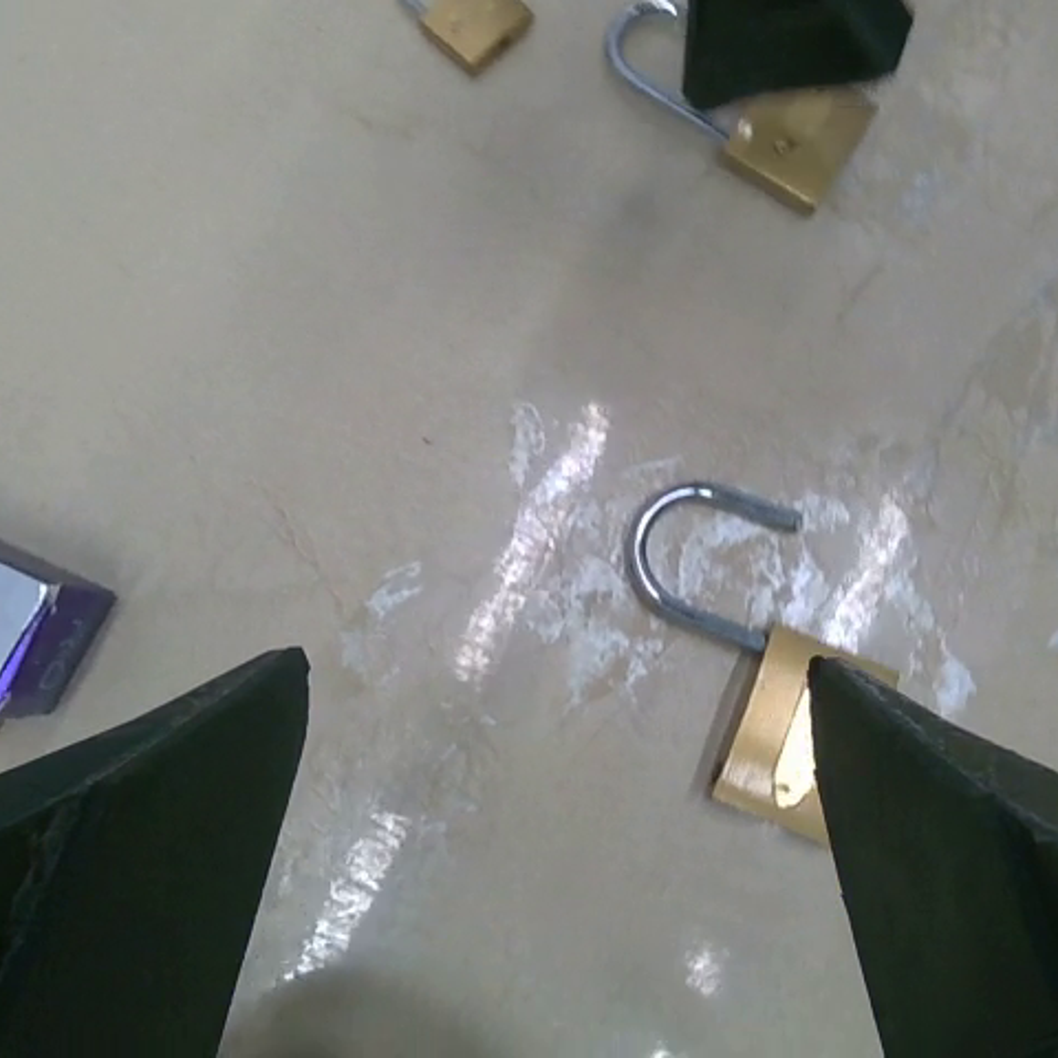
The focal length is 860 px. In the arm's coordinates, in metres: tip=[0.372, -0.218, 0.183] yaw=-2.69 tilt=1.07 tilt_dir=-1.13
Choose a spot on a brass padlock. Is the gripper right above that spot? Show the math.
Brass padlock: at (472, 34)
Going straight down, the gripper lands at: (561, 706)
Offset right in the picture ≈ -0.040 m
Offset up in the picture ≈ 0.268 m
Picture right, in the arm's axes = (cos(yaw), sin(yaw)) = (cos(-2.69), sin(-2.69)) = (-0.900, -0.436)
Picture up, in the arm's axes = (-sin(yaw), cos(yaw)) = (0.436, -0.900)
Move = offset right · picture right + offset up · picture up = -0.040 · (-0.900, -0.436) + 0.268 · (0.436, -0.900) = (0.153, -0.224) m
New position = tip + move = (0.372, -0.218) + (0.153, -0.224) = (0.525, -0.442) m
Distance to move = √(0.153² + (-0.224)²) = 0.271 m
Lined up (within 0.02 m)? 0.271 ≥ 0.02, so no
